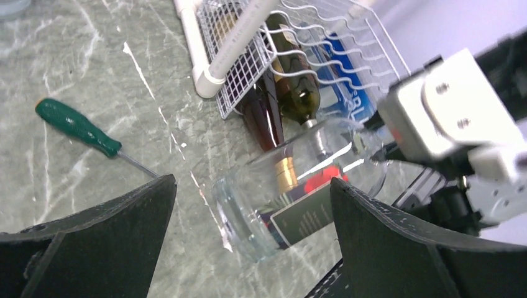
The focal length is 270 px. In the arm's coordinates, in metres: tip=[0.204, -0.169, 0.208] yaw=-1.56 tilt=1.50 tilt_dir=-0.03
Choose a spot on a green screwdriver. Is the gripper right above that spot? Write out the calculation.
Green screwdriver: at (63, 117)
Going straight down, the gripper lands at: (163, 253)
Offset right in the image ~ -0.134 m
Offset up in the image ~ 0.109 m
Image right, in the arm's axes = (cos(yaw), sin(yaw)) = (cos(-1.56), sin(-1.56)) = (0.011, -1.000)
Image up, in the arm's axes = (-sin(yaw), cos(yaw)) = (1.000, 0.011)
Move = offset right * image right + offset up * image up = -0.134 * (0.011, -1.000) + 0.109 * (1.000, 0.011) = (0.108, 0.135) m
Goal = tip + move = (0.204, -0.169) + (0.108, 0.135) = (0.312, -0.034) m
Length of the move = sqrt(0.108**2 + 0.135**2) = 0.173 m
Lined up (within 0.02 m)? 0.173 >= 0.02, so no
